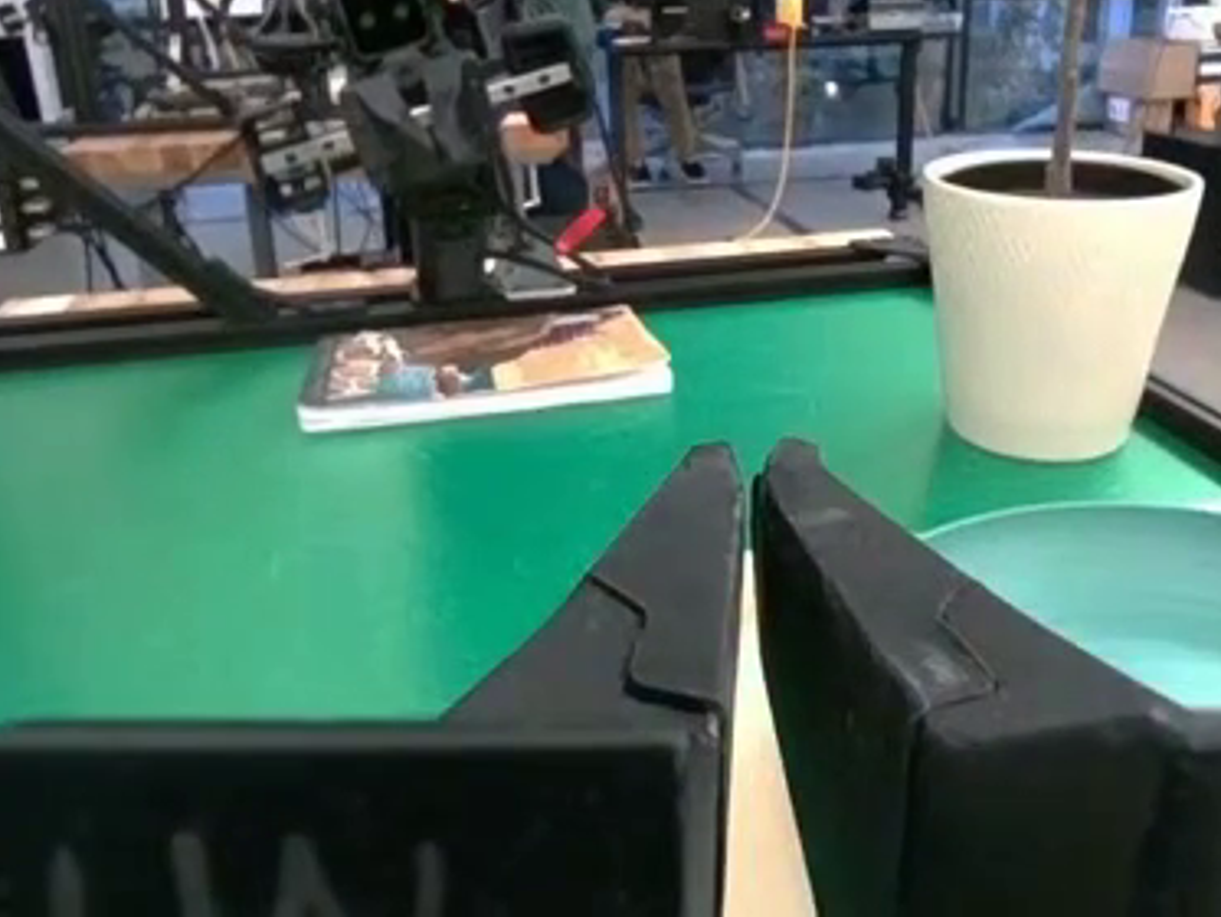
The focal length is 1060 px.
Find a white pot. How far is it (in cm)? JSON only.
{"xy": [1052, 266], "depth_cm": 52.4}
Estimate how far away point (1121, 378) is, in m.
0.563
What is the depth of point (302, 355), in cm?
77.4
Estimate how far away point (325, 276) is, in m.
0.886
